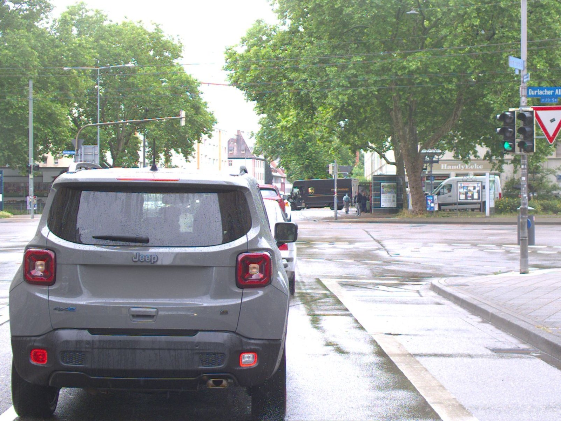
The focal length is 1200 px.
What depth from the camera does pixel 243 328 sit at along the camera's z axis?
23.1 ft

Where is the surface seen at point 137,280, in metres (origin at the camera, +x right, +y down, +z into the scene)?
(-0.83, 0.41, 7.03)

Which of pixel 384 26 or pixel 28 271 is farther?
pixel 384 26

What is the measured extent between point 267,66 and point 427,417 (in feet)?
194

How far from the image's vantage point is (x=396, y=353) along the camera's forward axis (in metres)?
11.6

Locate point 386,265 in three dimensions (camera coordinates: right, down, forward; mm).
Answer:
(2276, 1175, 25747)

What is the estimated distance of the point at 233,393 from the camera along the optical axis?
742cm

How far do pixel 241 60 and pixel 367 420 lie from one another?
60.5 meters

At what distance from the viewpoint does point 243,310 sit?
23.2 ft

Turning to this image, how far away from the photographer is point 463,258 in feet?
91.4

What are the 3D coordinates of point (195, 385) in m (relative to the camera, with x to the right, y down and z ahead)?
(-0.50, 1.02, 7.08)

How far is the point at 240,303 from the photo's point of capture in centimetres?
709

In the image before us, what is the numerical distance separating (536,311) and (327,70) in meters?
50.9

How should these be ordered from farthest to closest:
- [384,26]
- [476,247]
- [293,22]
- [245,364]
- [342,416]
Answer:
[293,22], [384,26], [476,247], [342,416], [245,364]

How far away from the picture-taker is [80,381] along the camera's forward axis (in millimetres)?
7053

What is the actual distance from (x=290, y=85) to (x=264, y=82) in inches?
58.0

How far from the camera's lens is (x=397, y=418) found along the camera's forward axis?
827 cm

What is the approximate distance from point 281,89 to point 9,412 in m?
64.4

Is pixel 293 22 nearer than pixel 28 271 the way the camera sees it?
No

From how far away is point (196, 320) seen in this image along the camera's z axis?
23.2 ft

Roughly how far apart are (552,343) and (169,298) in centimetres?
598

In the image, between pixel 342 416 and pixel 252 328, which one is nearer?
pixel 252 328

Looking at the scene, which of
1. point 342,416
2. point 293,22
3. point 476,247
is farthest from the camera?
point 293,22
